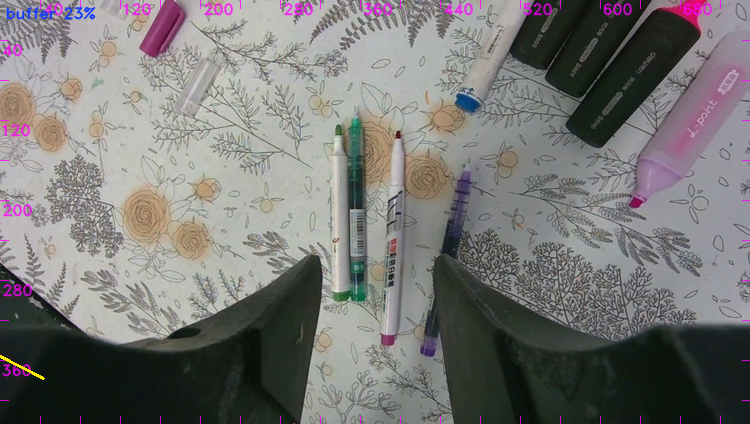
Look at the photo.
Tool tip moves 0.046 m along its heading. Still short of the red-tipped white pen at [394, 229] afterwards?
Yes.

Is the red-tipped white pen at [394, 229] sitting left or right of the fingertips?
right

